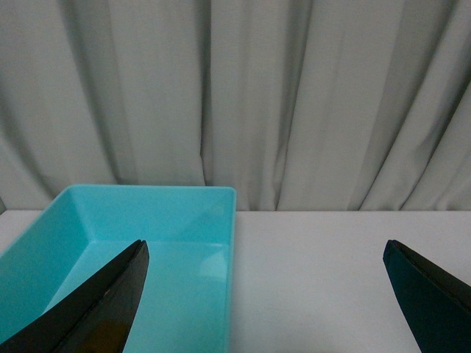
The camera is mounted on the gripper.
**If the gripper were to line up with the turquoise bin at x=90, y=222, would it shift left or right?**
Going by the photo, left.

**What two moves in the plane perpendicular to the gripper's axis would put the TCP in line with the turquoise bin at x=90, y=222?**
Move 9.0 inches to the left and 8.2 inches down.

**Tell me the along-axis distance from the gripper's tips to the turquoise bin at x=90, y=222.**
Roughly 10.9 inches.

